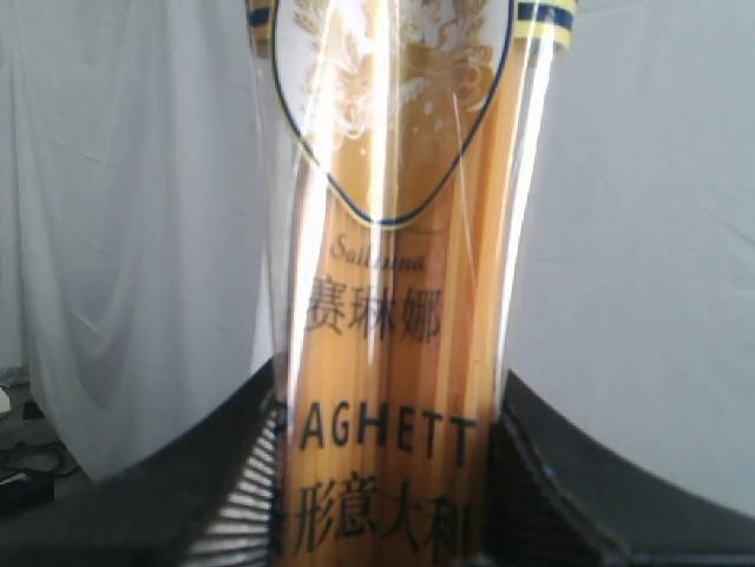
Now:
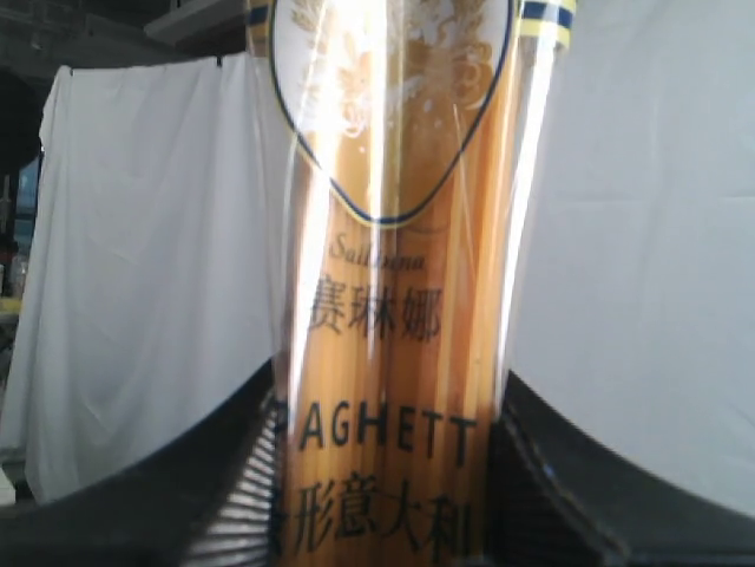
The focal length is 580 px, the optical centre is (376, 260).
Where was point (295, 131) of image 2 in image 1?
moved
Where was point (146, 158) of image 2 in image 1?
[102, 44]
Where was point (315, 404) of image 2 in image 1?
moved
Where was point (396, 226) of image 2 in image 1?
moved
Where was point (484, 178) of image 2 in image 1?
moved
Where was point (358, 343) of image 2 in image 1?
moved
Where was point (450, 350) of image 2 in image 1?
moved
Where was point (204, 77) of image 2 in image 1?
out of view
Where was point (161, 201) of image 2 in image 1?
[122, 89]
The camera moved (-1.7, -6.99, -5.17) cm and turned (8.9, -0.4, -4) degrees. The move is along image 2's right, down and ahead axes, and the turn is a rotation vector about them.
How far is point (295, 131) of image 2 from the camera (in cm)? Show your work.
In image 1: it moved, so can't triangulate
Depth by eye ≈ 9.7 cm
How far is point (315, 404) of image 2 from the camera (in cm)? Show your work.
In image 1: it moved, so can't triangulate
Depth by eye ≈ 10.0 cm
